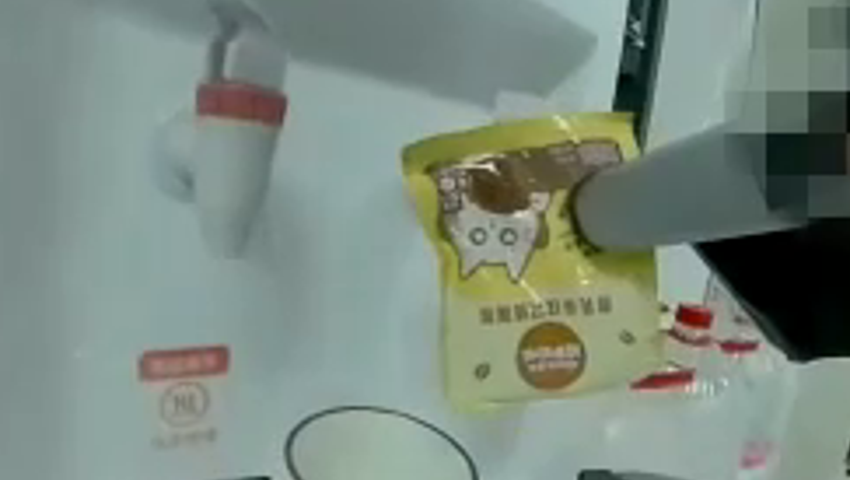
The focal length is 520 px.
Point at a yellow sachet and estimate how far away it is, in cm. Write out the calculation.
Pixel: (543, 317)
Opposite edges: (514, 124), (557, 398)
Size in pixels = sqrt((557 - 514)**2 + (398 - 124)**2) = 277 px
Real size ~ 9.1 cm
Depth = focal length * real size / size in pixels = 520 * 9.1 / 277 = 17.1 cm
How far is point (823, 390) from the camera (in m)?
1.064
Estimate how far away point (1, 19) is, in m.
0.110
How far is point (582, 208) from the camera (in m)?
0.165
